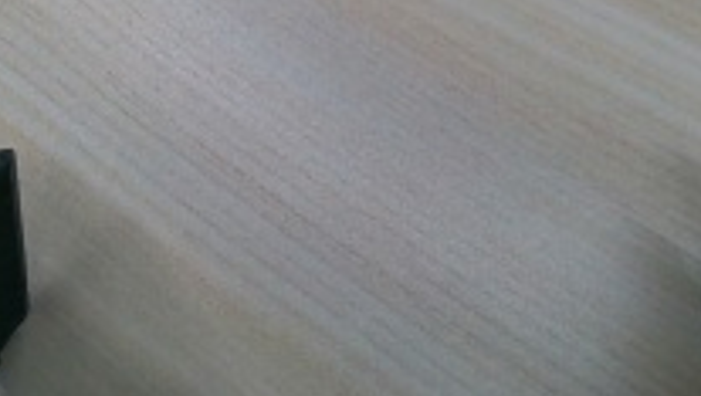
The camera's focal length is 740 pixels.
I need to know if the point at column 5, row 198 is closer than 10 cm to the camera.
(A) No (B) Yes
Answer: (B)
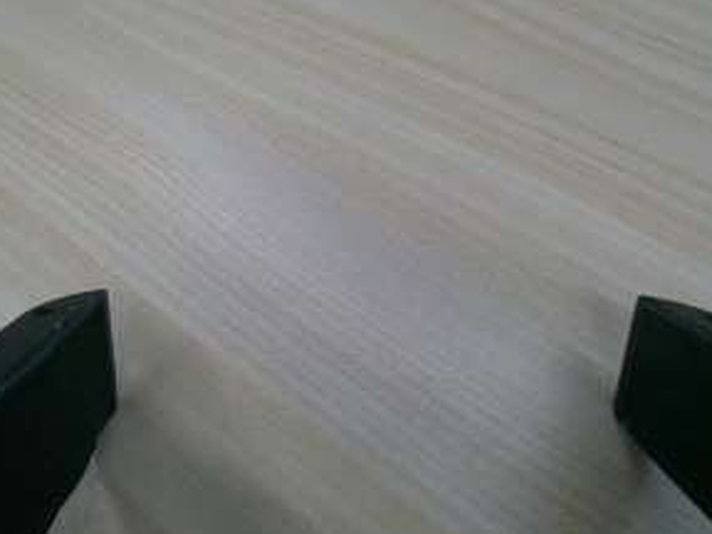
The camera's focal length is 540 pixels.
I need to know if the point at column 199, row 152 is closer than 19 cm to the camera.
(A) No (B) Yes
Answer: (B)
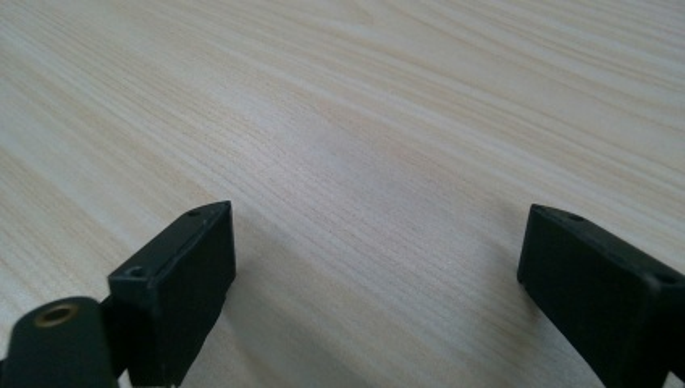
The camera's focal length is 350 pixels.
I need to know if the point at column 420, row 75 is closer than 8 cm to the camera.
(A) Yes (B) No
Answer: (B)
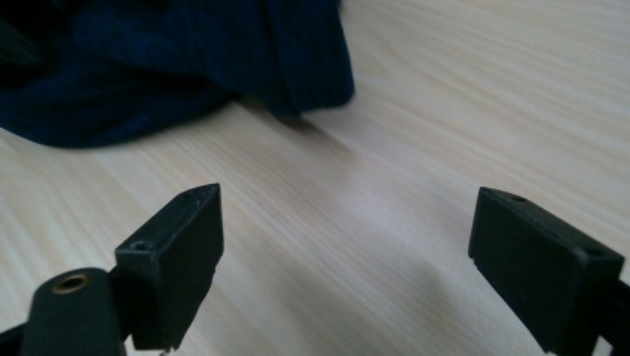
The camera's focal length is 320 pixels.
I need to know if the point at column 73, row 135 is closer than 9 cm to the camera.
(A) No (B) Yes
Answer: (A)
